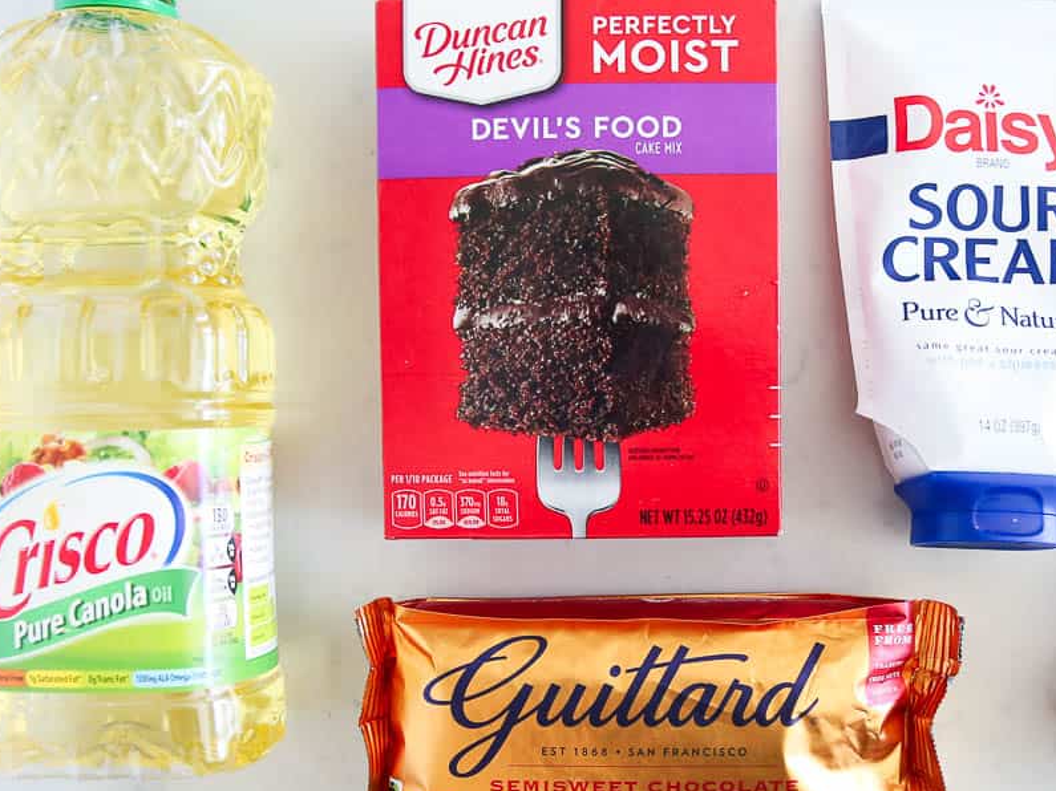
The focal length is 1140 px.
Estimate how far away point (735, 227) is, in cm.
39.1
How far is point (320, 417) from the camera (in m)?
0.415
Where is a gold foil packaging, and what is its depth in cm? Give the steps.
Pixel: (658, 739)
Endpoints: (365, 739), (930, 734)
Size in the image = √((930 − 365)² + (739 − 734)²) = 565 px
True size ≈ 19.0 cm
Distance = focal length × true size / size in the image = 1140 × 19.0 / 565 = 38.3 cm
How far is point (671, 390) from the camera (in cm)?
39.1
